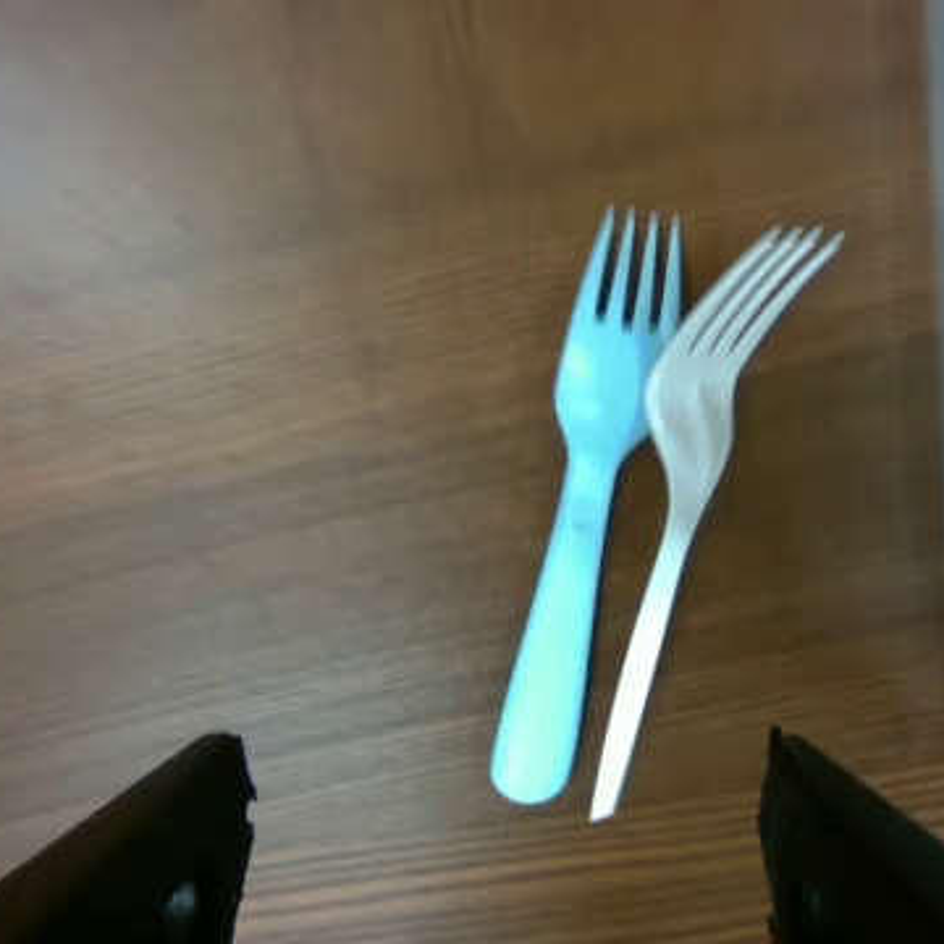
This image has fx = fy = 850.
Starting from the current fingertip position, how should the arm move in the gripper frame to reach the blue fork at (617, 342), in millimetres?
right by 25, up by 15, forward by 112
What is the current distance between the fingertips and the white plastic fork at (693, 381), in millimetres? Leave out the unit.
118
